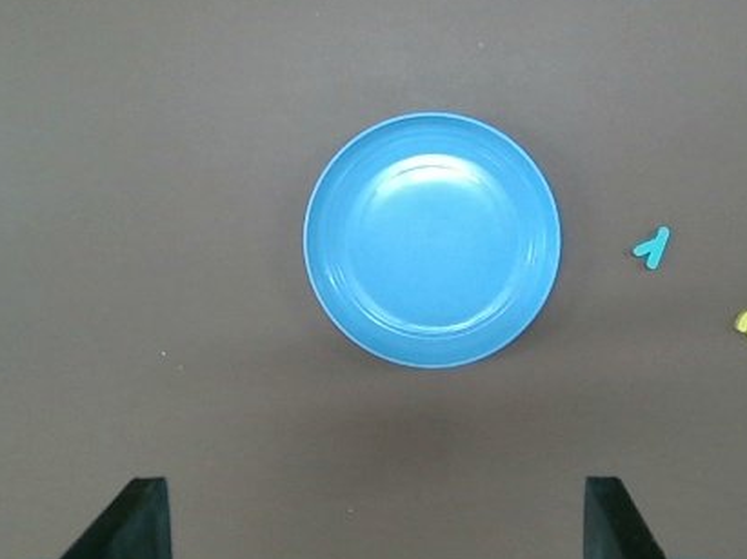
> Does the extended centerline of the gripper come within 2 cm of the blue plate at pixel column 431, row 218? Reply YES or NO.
NO.
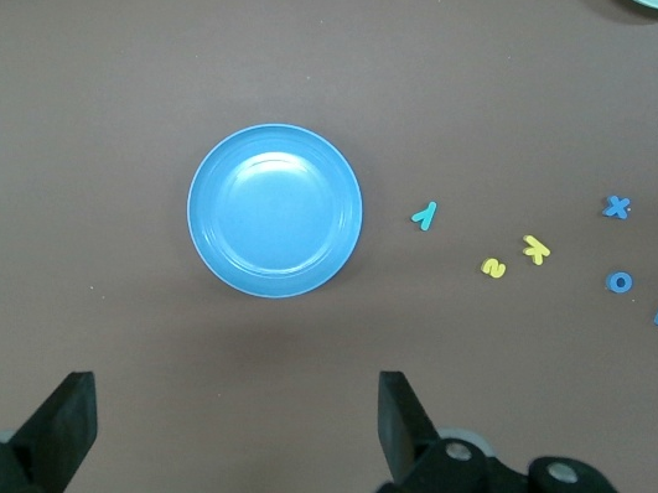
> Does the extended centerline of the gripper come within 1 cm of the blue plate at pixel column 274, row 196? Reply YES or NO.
NO.
